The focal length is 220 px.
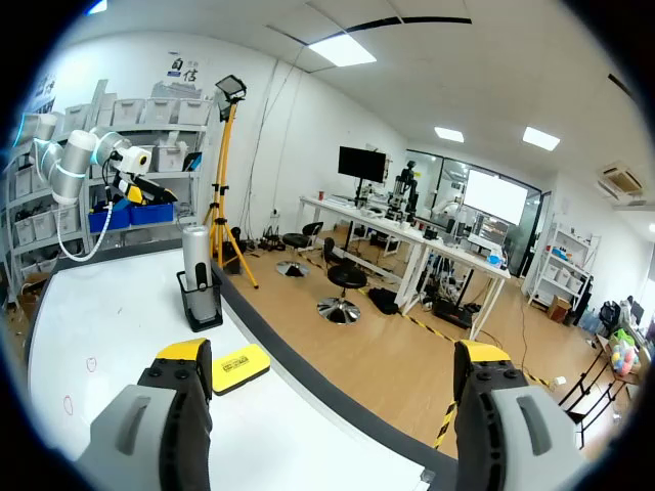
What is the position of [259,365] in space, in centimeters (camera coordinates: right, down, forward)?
(-11.4, 17.9, 28.6)

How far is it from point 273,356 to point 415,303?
2.003m

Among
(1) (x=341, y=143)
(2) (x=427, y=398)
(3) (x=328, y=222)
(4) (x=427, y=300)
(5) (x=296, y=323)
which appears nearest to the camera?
(2) (x=427, y=398)

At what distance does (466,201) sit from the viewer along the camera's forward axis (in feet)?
5.634

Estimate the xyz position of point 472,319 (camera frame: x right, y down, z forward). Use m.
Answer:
(1.555, 0.773, 1.956)

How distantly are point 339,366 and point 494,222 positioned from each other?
1.783 meters

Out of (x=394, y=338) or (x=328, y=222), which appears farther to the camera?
(x=328, y=222)

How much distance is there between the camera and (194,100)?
3.986ft

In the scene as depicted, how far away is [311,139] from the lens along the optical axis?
300.0 centimetres

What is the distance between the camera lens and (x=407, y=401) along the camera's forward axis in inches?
39.49

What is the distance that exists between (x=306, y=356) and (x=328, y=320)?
1.419 ft

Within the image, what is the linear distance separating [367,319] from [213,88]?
277.9 centimetres

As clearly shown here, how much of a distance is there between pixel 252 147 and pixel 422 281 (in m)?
2.662

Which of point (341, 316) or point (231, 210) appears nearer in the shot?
point (341, 316)

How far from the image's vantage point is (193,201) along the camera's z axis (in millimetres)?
1816

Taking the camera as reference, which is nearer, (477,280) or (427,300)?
(427,300)

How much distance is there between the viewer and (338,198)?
274.7cm

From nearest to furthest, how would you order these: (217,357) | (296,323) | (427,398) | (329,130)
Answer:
(217,357)
(427,398)
(296,323)
(329,130)

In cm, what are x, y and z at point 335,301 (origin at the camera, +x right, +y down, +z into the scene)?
(1.9, 44.8, 187.0)

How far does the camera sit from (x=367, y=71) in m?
2.189

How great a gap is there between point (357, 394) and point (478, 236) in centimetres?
168.7

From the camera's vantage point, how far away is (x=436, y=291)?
240.3cm

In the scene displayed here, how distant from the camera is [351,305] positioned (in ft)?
6.111
